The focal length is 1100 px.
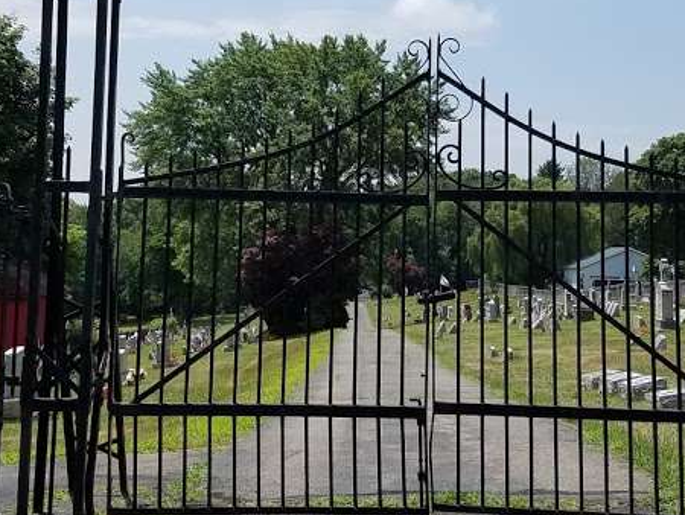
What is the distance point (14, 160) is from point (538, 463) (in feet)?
81.3

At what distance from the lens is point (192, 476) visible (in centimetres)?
928

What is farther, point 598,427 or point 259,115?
point 259,115

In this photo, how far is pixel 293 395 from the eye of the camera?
15.7 metres

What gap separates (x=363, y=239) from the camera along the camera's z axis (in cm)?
658

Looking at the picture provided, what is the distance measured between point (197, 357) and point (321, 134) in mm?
1512

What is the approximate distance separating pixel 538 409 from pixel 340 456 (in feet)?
15.1

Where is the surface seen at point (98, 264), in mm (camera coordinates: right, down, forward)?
(-1498, 32, 6843)

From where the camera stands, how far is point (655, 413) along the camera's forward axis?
21.0 ft

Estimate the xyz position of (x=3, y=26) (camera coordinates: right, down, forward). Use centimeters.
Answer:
(-1024, -700, 3307)

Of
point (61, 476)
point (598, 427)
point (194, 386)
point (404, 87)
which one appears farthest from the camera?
point (194, 386)

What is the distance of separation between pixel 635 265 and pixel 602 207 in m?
30.3

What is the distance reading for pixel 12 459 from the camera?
1104 centimetres

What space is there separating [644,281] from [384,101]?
25.0m

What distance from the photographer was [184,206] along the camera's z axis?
82.4 ft

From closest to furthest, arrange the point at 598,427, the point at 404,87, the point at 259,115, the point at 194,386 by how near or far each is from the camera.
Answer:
the point at 404,87
the point at 598,427
the point at 194,386
the point at 259,115

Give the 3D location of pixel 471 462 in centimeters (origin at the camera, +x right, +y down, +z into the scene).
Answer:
(115, 181, 998)

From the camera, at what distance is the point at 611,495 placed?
27.0 ft

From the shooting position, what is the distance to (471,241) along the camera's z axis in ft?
77.3

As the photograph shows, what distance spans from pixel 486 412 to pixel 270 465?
12.4 feet

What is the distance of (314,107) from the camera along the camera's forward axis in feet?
117

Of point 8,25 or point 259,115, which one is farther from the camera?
point 259,115

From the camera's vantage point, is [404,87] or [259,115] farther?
[259,115]
